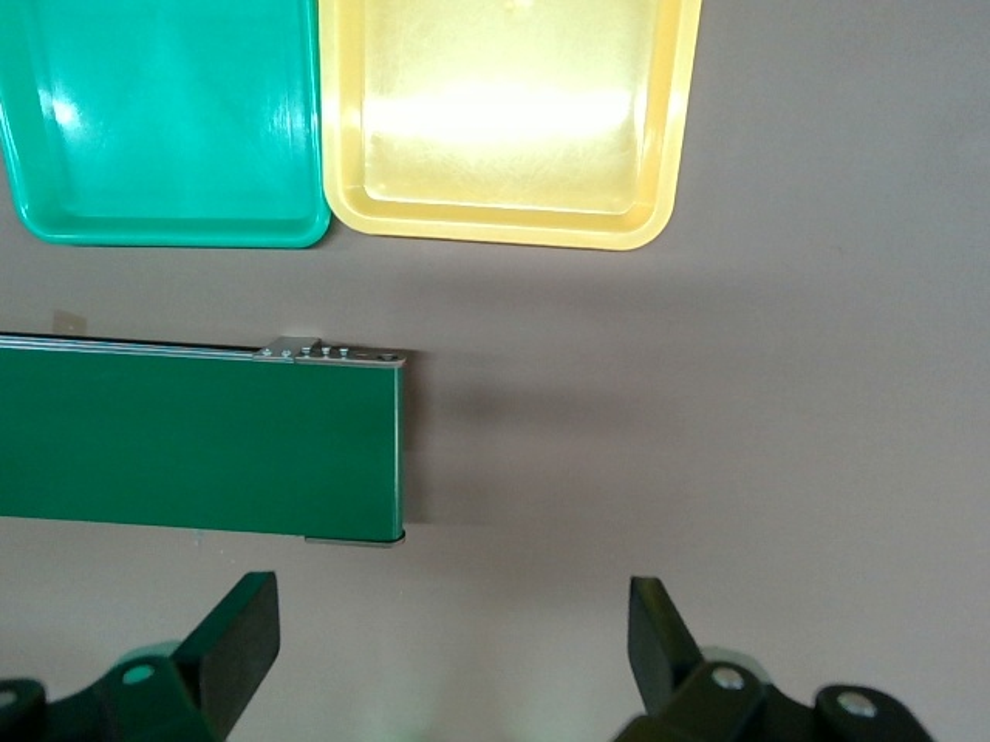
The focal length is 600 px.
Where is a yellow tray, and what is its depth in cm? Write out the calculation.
Pixel: (486, 119)
Endpoints: (324, 125), (682, 125)
Size in pixels = 682 - 324 = 358 px
Physical size ≈ 26.4 cm
Distance from the camera = focal length * physical size / size in pixels = 600 * 26.4 / 358 = 44.2 cm
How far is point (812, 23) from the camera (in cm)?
43.2
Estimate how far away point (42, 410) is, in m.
0.470
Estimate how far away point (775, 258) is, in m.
0.482
